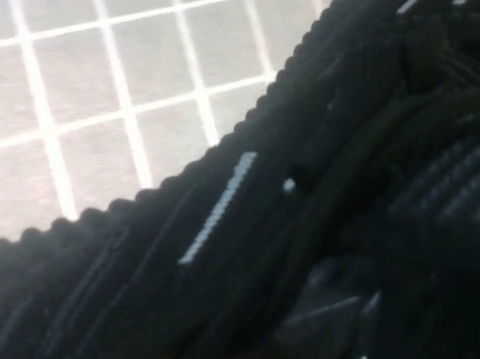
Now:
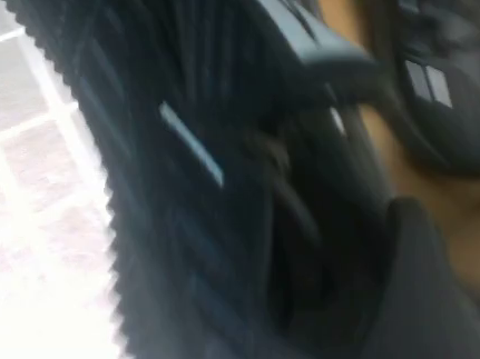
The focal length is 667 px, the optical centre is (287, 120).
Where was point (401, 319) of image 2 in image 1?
on the gripper
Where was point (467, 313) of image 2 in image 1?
on the gripper
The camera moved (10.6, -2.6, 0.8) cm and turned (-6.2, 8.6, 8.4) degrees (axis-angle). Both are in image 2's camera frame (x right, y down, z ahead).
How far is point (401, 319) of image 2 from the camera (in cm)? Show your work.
Same point in image 1: it moves with the camera, so can't triangulate
Depth ≈ 7.7 cm
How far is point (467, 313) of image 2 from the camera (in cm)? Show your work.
Same point in image 1: it moves with the camera, so can't triangulate
Depth ≈ 7.9 cm
